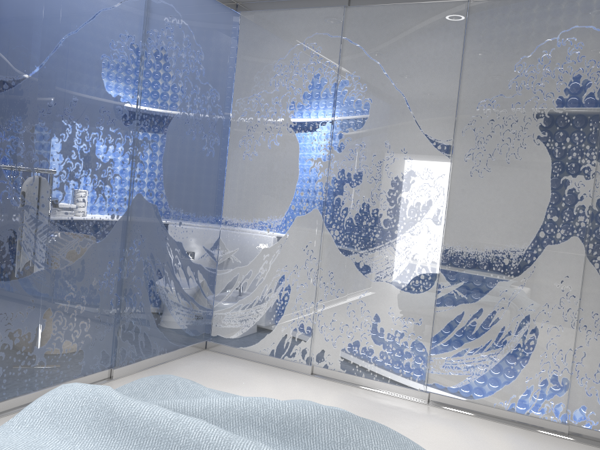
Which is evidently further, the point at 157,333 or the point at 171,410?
the point at 157,333

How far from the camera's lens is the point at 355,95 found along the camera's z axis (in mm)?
4295

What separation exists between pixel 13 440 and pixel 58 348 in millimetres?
1662

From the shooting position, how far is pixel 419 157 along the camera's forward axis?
410 centimetres

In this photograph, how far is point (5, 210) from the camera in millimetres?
3048

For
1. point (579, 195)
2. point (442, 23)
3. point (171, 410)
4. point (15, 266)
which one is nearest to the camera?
point (171, 410)

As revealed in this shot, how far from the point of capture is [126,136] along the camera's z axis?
378cm

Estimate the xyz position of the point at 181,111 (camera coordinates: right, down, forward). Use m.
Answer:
(-0.83, -0.79, 4.21)

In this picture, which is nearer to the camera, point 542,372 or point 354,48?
point 542,372

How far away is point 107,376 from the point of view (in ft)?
12.7

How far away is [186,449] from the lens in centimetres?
182

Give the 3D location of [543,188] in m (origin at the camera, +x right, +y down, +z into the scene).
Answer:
(1.51, -0.22, 3.79)

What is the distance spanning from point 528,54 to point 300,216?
1860mm

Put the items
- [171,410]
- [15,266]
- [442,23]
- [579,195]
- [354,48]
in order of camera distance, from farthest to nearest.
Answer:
[354,48]
[442,23]
[579,195]
[15,266]
[171,410]

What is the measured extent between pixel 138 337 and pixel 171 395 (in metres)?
1.83

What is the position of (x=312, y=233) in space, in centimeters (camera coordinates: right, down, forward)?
(9, 6, 442)

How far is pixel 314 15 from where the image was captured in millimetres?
4402

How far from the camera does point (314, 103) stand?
4.40 metres

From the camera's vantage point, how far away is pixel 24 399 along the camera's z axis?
3288mm

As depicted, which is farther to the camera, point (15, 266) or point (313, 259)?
point (313, 259)

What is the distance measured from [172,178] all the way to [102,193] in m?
0.65

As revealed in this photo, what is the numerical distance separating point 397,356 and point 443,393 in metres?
0.38

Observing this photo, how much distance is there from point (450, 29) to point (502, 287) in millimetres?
1719
